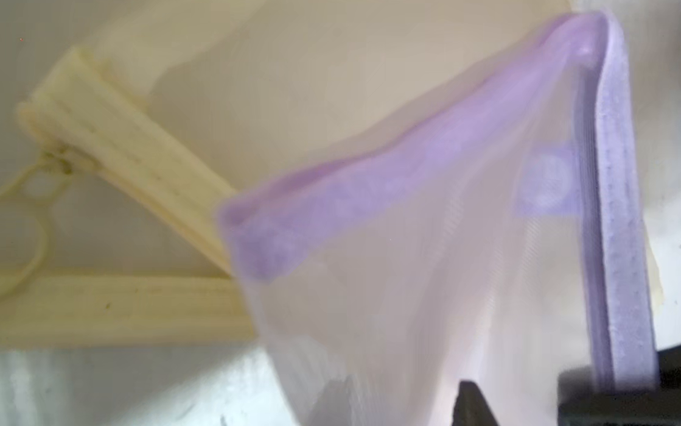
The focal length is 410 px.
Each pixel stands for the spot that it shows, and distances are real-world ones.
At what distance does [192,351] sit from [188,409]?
15 mm

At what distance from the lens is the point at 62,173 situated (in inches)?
3.60

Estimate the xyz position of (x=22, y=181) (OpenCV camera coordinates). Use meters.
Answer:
(-0.060, -0.006, 0.089)

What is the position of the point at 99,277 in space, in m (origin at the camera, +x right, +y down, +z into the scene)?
(-0.051, 0.012, 0.099)

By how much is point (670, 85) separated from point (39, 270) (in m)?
0.233

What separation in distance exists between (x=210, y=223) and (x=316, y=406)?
63mm

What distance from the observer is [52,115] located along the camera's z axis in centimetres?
8.5

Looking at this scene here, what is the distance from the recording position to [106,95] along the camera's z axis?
0.289ft

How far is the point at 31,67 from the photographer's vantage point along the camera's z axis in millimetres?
84

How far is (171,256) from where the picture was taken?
0.341 feet

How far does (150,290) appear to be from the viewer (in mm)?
104

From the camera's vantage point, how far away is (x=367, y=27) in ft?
0.321

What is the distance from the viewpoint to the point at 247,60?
3.64 inches

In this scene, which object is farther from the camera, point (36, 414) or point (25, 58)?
point (36, 414)

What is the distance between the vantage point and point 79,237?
3.79 inches

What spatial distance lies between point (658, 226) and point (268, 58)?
0.204 meters

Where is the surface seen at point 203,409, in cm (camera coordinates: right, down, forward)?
(-3.5, 4.8, 11.9)

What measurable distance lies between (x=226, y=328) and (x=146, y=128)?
0.167 ft

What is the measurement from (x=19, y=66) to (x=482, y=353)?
15.2 cm
